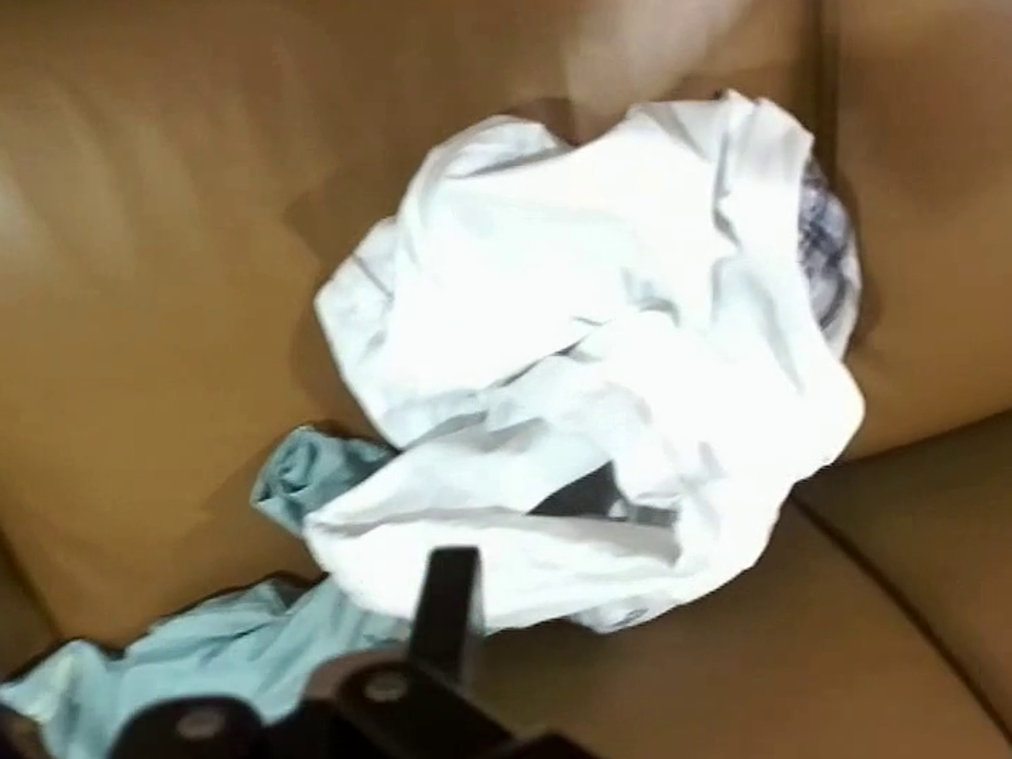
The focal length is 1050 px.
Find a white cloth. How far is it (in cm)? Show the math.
Position in the image: (565, 313)
Edge pixels: (355, 394), (828, 345)
Size in pixels = sqrt((828 - 355)**2 + (394 - 345)**2) = 476 px
Physical size ~ 26.4 cm
Distance from the camera = focal length * physical size / size in pixels = 1050 * 26.4 / 476 = 58.2 cm
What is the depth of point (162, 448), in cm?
61.9
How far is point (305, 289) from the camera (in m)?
0.60
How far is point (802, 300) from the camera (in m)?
0.55
